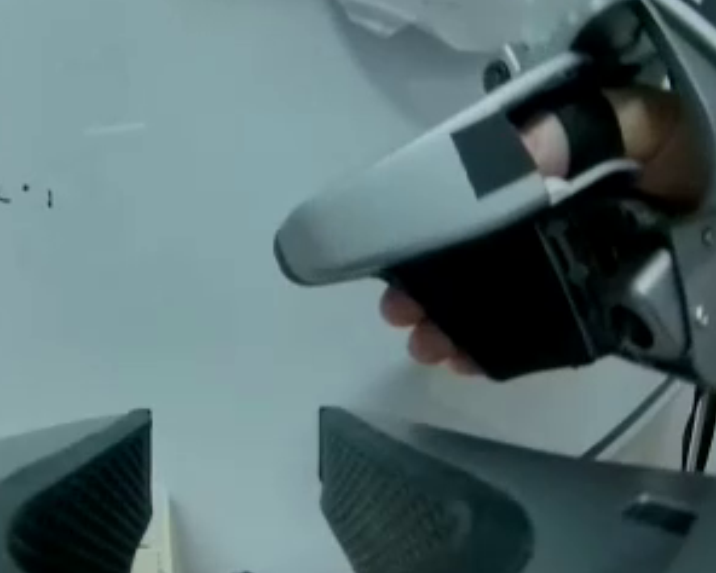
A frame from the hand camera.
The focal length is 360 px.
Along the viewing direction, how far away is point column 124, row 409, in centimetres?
~17.9 centimetres.
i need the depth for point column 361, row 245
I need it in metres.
~0.104 metres.
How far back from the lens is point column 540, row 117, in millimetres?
~97 millimetres.
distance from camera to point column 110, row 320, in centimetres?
~16.9 centimetres.
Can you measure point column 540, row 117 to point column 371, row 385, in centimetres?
~19.6 centimetres.
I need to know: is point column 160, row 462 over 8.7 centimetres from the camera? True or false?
True.
